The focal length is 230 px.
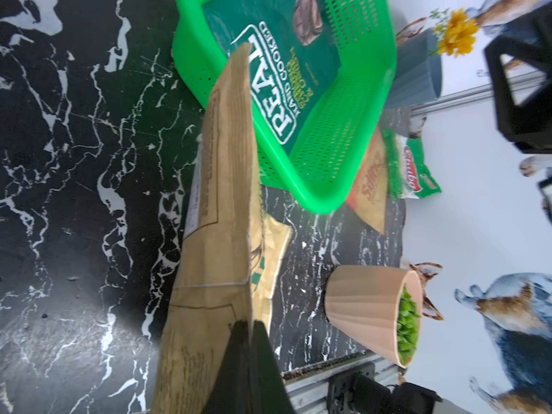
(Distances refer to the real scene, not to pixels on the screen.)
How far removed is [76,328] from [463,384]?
33.23 inches

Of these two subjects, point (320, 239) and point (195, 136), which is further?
point (320, 239)

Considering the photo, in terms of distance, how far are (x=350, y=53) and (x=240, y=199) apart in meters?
0.458

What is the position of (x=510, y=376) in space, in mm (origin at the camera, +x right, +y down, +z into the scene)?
(523, 357, 595)

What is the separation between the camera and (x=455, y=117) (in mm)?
832

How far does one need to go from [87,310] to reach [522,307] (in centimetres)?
85.7

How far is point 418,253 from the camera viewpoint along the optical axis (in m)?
0.790

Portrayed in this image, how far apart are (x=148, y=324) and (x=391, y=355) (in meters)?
0.329

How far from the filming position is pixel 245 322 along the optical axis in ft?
0.282

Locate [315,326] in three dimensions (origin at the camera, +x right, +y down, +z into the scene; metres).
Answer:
(0.065, 0.195, 0.419)

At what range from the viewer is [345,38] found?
42.6 centimetres

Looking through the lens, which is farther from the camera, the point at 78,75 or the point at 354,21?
the point at 354,21

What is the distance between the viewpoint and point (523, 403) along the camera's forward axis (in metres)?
0.573

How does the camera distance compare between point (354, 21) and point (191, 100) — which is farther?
point (354, 21)

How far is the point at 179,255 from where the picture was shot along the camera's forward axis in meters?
0.232

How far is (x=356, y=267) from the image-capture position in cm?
44.0

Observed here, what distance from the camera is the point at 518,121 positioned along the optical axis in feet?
0.788
